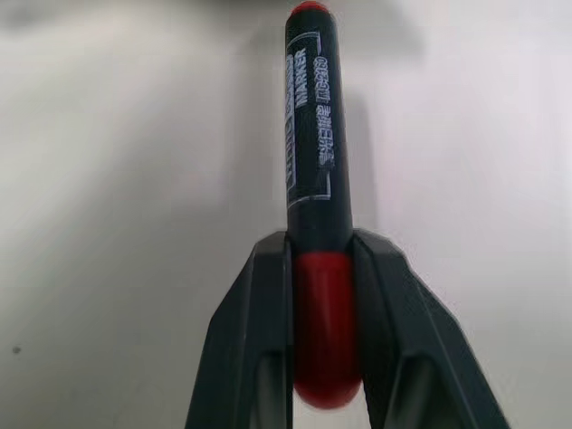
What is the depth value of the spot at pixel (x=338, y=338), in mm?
Depth: 75 millimeters.
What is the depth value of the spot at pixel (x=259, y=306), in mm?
Depth: 63 millimeters.
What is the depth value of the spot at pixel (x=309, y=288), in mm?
Depth: 79 millimeters.
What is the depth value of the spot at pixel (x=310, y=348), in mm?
Depth: 74 millimeters.
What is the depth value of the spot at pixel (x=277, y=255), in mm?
Depth: 75 millimeters.
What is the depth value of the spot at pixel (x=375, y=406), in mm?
Depth: 67 millimeters.
